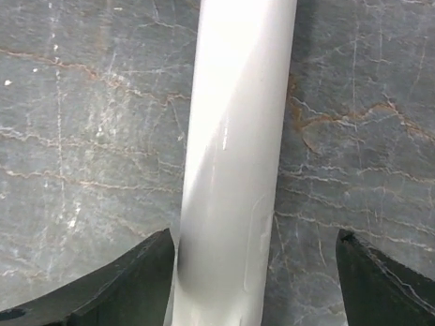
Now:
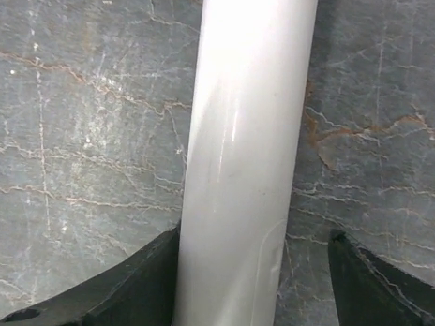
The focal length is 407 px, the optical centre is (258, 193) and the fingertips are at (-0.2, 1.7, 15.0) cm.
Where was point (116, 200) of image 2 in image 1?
[124, 183]
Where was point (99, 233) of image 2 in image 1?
[109, 214]
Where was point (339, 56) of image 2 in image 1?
[319, 52]
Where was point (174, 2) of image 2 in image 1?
[176, 8]
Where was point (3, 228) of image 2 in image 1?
[23, 210]
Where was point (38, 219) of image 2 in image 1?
[55, 202]
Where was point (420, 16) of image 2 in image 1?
[387, 17]
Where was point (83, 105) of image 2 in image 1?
[96, 98]
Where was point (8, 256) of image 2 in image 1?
[27, 236]
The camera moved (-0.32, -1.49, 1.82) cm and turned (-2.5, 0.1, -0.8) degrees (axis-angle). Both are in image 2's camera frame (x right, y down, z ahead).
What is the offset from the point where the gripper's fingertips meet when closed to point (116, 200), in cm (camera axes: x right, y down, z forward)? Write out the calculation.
Same point in image 1: (124, 183)
Lens distortion: small
Without the rotation = (124, 183) rotated by (2.5, -0.1, 0.8) degrees = (123, 163)
Disparity in y = 163 − 200 = -37 px
Pixels from centre = 163 − 193 = -30 px
Depth = (focal length × move down − pixels from centre × move ahead) ÷ disparity = (407 × (-1.49) − (-30) × 1.82) ÷ (-37) = (-606.43 − (-54.6)) ÷ (-37) = -551.83 ÷ (-37) = 14.9 cm
Right of the camera = (x − centre x) × depth ÷ focal length = (116 − 258) × 14.9 ÷ 407 = -5.2 cm
Down from the camera = (y − centre y) × depth ÷ focal length = (200 − 193) × 14.9 ÷ 407 = 0.3 cm
Offset = (right, down, depth) − fingertips = (-5.2, 0.3, 14.9) − (-0.2, 1.7, 15.0) = (-5.0, -1.4, -0.1) cm
Between the fingers? no
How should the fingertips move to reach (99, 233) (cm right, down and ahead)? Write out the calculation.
Same point in image 1: (109, 214)
Lens distortion: small
Without the rotation = (109, 214) rotated by (2.5, -0.1, 0.8) degrees = (108, 194)
Disparity in y = 194 − 233 = -39 px
Pixels from centre = 194 − 193 = 1 px
Depth = (focal length × move down − pixels from centre × move ahead) ÷ disparity = (407 × (-1.49) − 1 × 1.82) ÷ (-39) = (-606.43 − 1.82) ÷ (-39) = -608.25 ÷ (-39) = 15.6 cm
Right of the camera = (x − centre x) × depth ÷ focal length = (99 − 258) × 15.6 ÷ 407 = -6.1 cm
Down from the camera = (y − centre y) × depth ÷ focal length = (233 − 193) × 15.6 ÷ 407 = 1.5 cm
Offset = (right, down, depth) − fingertips = (-6.1, 1.5, 15.6) − (-0.2, 1.7, 15.0) = (-5.9, -0.2, 0.6) cm
Between the fingers? no
